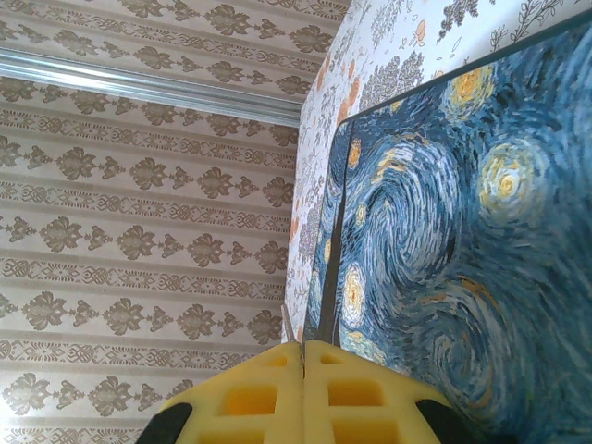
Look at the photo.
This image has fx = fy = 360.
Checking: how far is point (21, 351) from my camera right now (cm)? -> Around 63.7cm.
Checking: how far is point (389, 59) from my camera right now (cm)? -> Around 31.2cm.
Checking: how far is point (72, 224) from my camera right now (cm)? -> Around 69.0cm.
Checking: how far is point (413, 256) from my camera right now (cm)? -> Around 9.6cm.
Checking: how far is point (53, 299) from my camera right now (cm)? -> Around 66.1cm.
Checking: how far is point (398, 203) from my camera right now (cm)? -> Around 10.6cm.
